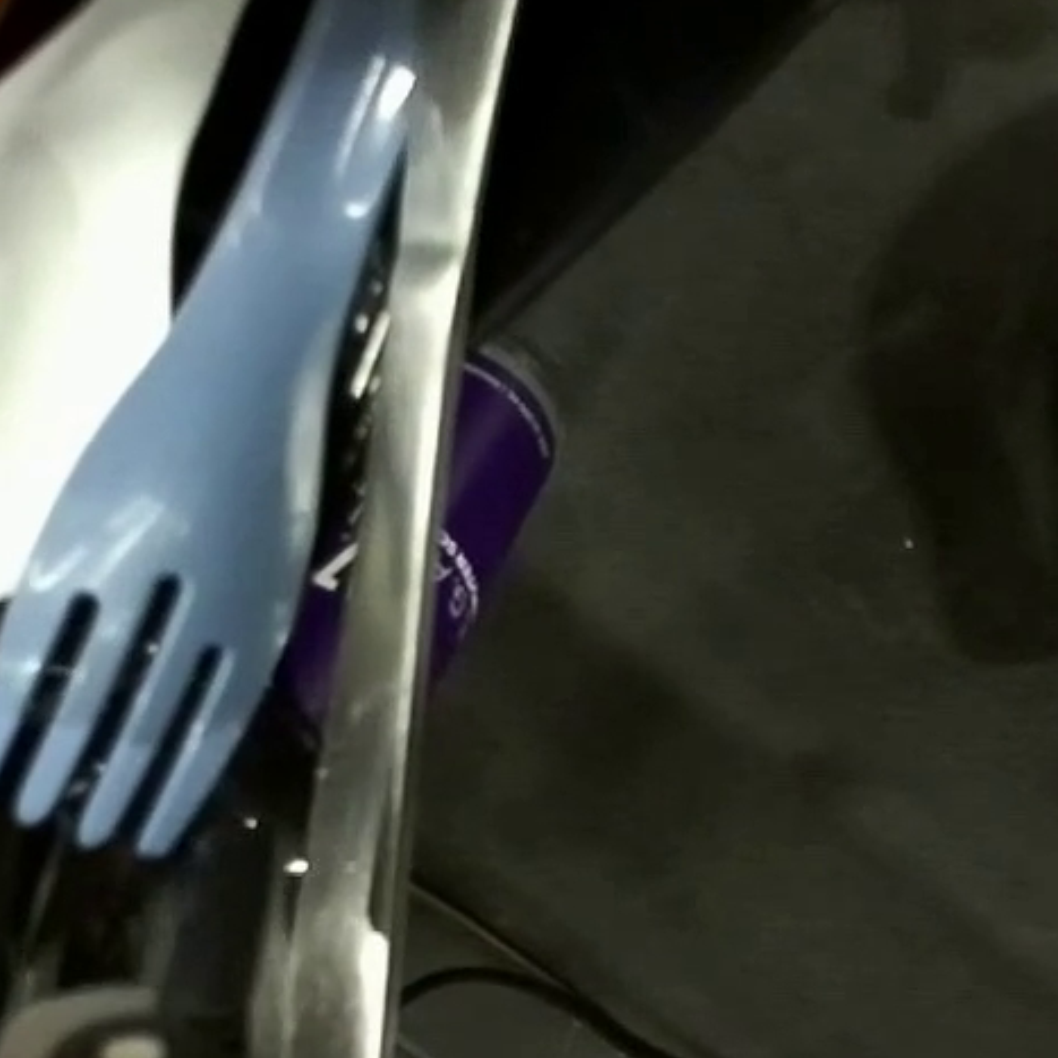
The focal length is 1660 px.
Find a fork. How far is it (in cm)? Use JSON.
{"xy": [216, 442], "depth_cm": 16.9}
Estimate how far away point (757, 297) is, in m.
0.331
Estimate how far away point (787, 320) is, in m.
0.332
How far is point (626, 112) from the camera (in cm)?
15.8
